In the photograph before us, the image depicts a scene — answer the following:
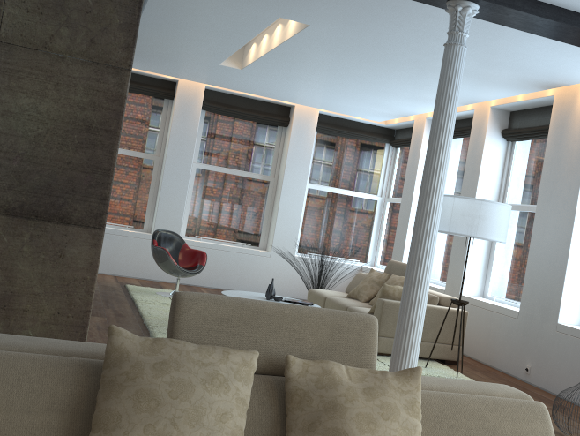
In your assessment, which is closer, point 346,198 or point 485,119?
point 485,119

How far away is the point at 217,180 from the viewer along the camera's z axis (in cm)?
1233

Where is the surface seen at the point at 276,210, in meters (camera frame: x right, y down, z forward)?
(-0.21, -0.12, 12.35)

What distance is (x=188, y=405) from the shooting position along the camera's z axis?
8.12 ft

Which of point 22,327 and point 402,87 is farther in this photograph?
point 402,87

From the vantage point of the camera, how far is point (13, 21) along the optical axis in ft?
15.7

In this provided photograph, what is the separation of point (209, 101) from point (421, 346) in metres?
5.76

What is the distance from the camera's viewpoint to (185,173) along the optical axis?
11857mm

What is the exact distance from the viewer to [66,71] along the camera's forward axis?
4.87 metres

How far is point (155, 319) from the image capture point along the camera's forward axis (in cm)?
809

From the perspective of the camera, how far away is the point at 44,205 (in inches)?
192

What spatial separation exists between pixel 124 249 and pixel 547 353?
6518mm

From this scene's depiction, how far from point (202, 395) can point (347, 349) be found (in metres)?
0.64

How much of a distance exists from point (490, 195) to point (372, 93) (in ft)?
6.51

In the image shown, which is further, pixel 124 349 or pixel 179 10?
pixel 179 10

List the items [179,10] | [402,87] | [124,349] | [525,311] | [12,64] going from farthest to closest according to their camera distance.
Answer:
1. [402,87]
2. [525,311]
3. [179,10]
4. [12,64]
5. [124,349]

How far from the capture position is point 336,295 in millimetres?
9841

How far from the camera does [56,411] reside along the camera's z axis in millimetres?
2511

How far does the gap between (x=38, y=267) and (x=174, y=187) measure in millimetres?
6988

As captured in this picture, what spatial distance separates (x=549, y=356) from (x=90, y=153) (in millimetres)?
4881

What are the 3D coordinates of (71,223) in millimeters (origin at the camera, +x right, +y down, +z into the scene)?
(-1335, 36, 4916)

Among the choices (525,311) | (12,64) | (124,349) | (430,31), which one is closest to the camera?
(124,349)

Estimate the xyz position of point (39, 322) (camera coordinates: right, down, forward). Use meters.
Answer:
(-1.52, 0.64, 4.89)
